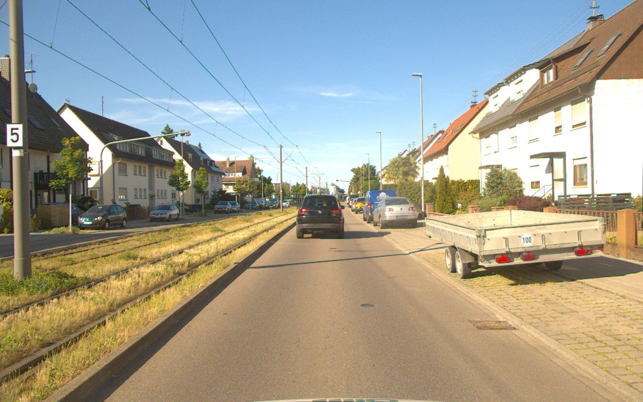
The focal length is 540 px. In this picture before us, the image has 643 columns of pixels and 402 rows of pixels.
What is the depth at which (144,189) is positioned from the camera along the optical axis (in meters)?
66.1

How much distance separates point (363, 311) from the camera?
7426 millimetres

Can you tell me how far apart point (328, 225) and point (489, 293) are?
37.4 ft

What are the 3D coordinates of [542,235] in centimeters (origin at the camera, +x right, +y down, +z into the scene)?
(350, 57, 877)

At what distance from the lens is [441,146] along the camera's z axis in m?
56.6

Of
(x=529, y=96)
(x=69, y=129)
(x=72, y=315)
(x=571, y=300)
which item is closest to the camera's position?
(x=72, y=315)

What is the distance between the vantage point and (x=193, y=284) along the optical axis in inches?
351

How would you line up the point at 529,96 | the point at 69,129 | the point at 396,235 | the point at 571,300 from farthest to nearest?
the point at 69,129 → the point at 529,96 → the point at 396,235 → the point at 571,300

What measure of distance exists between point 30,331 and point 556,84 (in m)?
28.8

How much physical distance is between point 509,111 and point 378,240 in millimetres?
19348

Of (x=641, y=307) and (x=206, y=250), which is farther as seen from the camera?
(x=206, y=250)

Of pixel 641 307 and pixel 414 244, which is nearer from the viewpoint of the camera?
pixel 641 307

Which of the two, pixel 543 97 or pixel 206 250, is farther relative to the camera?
pixel 543 97

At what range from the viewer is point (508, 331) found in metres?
6.34

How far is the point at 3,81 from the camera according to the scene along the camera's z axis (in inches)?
1784

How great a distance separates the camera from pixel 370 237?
21.0 m

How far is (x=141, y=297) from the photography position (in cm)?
833

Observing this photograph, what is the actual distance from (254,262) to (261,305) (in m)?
5.21

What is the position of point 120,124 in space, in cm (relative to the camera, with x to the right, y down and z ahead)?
(-2692, -910, 7069)

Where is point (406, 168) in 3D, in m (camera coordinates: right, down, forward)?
(7.95, -2.83, 53.94)

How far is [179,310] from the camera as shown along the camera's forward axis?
6.89 meters

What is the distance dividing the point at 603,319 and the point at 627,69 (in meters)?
21.3

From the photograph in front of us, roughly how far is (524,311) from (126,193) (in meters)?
59.1
